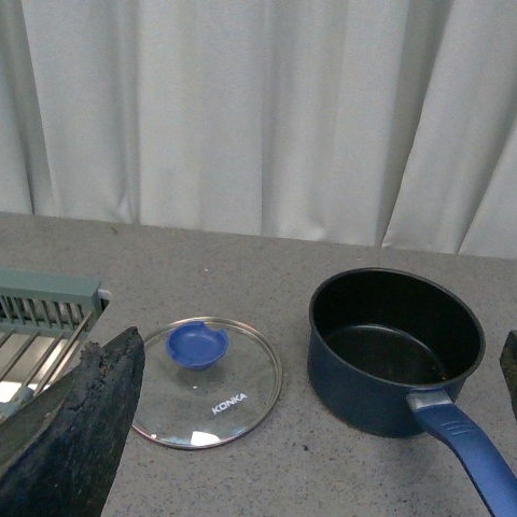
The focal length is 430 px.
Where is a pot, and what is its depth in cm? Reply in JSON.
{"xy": [395, 347], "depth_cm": 50.6}
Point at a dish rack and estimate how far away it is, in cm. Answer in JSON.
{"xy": [15, 327], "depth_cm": 60.1}
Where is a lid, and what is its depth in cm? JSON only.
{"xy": [211, 382], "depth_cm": 45.3}
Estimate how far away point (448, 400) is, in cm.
35.5
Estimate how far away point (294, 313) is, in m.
0.554
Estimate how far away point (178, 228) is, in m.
0.720
